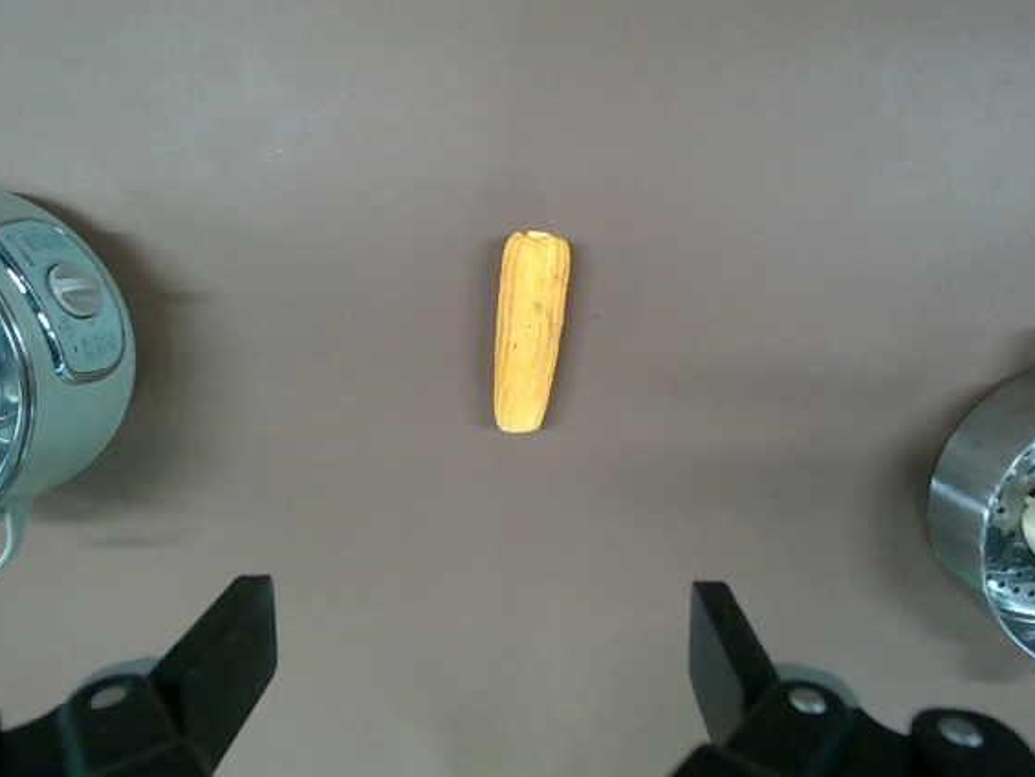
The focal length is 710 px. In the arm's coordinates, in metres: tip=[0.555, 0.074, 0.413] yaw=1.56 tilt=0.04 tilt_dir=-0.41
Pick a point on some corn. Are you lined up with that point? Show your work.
Corn: at (532, 332)
Spot straight below the gripper: (524, 342)
Offset right in the picture ≈ 0.006 m
Offset up in the picture ≈ 0.008 m
Picture right, in the arm's axes = (cos(yaw), sin(yaw)) = (cos(1.56), sin(1.56)) = (0.011, 1.000)
Picture up, in the arm's axes = (-sin(yaw), cos(yaw)) = (-1.000, 0.011)
Move = offset right × picture right + offset up × picture up = 0.006 × (0.011, 1.000) + 0.008 × (-1.000, 0.011) = (-0.008, 0.006) m
New position = tip + move = (0.555, 0.074) + (-0.008, 0.006) = (0.547, 0.080) m
Length of the move = √((-0.008)² + 0.006²) = 0.010 m
Lined up (within 0.02 m)? 0.010 < 0.02, so yes
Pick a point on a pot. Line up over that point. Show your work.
Pot: at (19, 382)
Spot straight below the gripper: (524, 342)
Offset right in the picture ≈ -0.325 m
Offset up in the picture ≈ -0.008 m
Picture right, in the arm's axes = (cos(yaw), sin(yaw)) = (cos(1.56), sin(1.56)) = (0.011, 1.000)
Picture up, in the arm's axes = (-sin(yaw), cos(yaw)) = (-1.000, 0.011)
Move = offset right × picture right + offset up × picture up = -0.325 × (0.011, 1.000) + (-0.008) × (-1.000, 0.011) = (0.004, -0.325) m
New position = tip + move = (0.555, 0.074) + (0.004, -0.325) = (0.559, -0.251) m
Length of the move = √(0.004² + (-0.325)²) = 0.325 m
Already lined up (within 0.02 m)? 0.325 ≥ 0.02, so no
